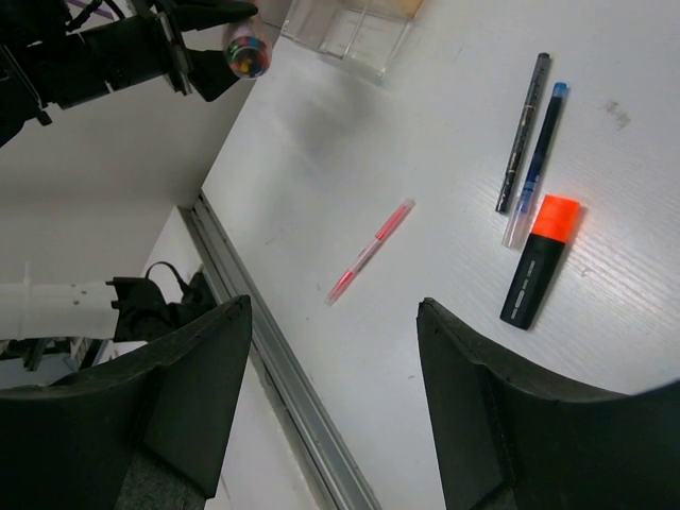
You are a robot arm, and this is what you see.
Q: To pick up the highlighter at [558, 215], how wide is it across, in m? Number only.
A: 0.026
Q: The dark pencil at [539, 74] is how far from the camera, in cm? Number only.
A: 35.3
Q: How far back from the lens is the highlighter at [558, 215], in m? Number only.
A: 0.312
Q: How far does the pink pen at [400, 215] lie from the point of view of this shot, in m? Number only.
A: 0.435
